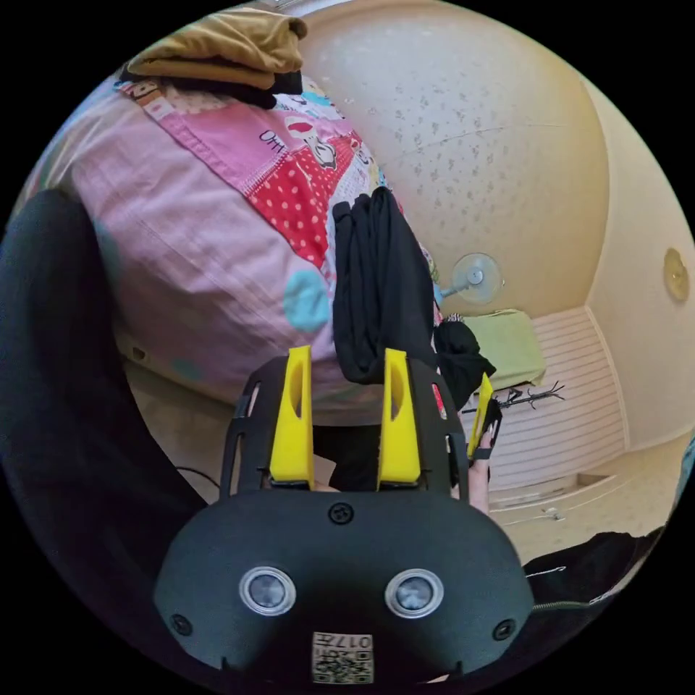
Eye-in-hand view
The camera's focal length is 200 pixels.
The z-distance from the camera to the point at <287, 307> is 8.2 inches.
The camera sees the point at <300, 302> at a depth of 8.7 inches.
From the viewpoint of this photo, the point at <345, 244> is 11.1 inches away.
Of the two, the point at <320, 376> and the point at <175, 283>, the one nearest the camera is the point at <175, 283>.
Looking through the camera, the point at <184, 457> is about 22.4 inches away.
